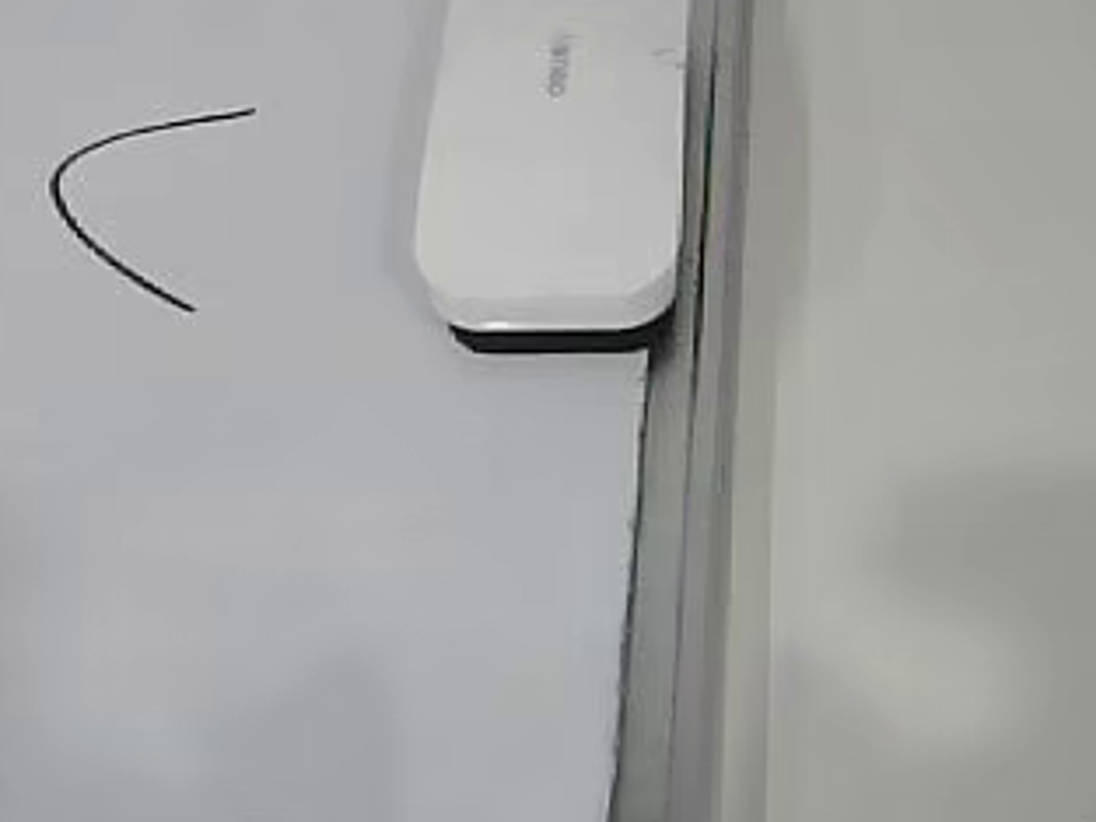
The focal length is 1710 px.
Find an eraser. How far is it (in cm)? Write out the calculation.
Position in the image: (551, 138)
Edge pixels: (428, 130), (683, 139)
Size in the image = √((683 − 428)² + (139 − 130)²) = 255 px
Real size ≈ 6.1 cm
Depth = focal length × real size ÷ size in the image = 1710 × 6.1 ÷ 255 = 40.9 cm
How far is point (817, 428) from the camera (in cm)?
40.5
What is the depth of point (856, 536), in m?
0.388
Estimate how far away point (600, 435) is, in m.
0.395
